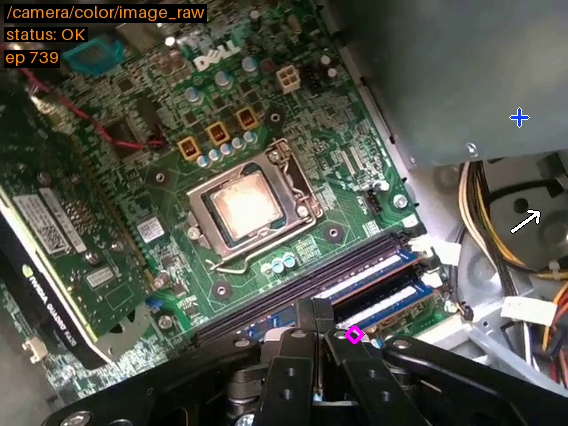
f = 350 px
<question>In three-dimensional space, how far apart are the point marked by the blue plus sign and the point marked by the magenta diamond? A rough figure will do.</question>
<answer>~9 centimeters</answer>
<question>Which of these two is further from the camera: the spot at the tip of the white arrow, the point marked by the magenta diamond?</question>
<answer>the spot at the tip of the white arrow</answer>
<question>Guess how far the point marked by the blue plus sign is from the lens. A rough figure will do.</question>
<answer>~11 centimeters</answer>
